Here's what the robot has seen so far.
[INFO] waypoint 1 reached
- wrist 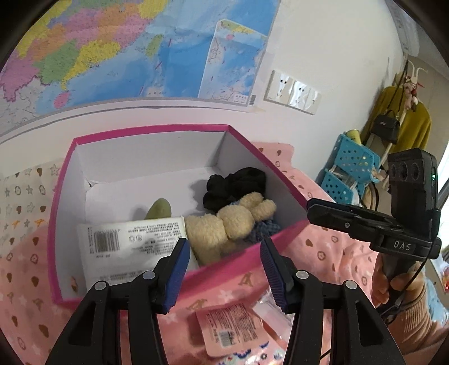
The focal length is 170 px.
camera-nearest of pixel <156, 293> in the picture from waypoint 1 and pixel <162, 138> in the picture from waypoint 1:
pixel <156, 293> in the picture from waypoint 1
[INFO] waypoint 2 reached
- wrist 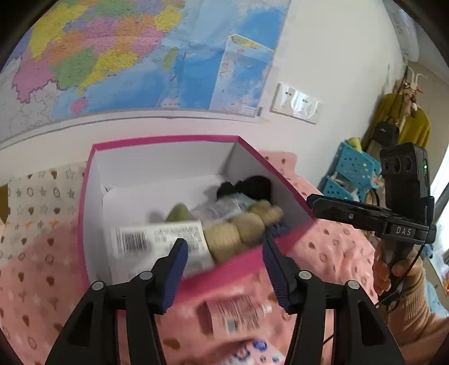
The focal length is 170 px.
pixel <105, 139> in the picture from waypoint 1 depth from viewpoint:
22 cm
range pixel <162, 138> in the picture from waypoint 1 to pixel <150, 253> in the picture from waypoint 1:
20 cm
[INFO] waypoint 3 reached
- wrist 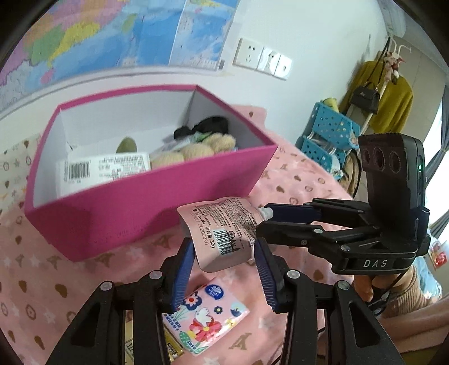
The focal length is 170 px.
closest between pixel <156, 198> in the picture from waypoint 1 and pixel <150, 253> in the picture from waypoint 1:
pixel <150, 253> in the picture from waypoint 1
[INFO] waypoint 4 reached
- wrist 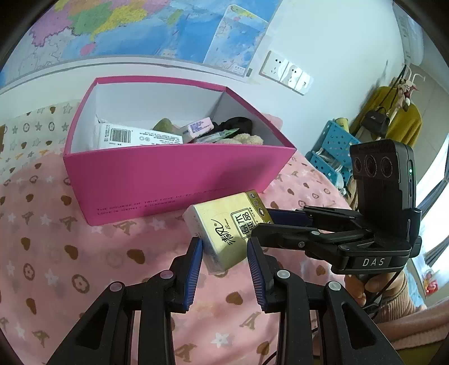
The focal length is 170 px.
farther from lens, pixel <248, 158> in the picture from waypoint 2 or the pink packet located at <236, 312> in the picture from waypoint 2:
pixel <248, 158> in the picture from waypoint 2
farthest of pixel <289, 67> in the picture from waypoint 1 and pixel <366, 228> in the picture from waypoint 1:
pixel <289, 67> in the picture from waypoint 1
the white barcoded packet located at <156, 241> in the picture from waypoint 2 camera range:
17 cm
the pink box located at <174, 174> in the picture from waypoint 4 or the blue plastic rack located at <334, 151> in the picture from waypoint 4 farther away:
the blue plastic rack
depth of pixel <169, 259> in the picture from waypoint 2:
9 cm
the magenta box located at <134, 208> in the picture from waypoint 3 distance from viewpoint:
14 cm
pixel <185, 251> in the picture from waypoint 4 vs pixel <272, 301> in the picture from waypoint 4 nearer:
pixel <272, 301> in the picture from waypoint 4
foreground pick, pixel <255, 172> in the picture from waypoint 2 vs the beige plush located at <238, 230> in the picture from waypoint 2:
the beige plush located at <238, 230> in the picture from waypoint 2
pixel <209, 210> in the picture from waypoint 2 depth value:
26 cm
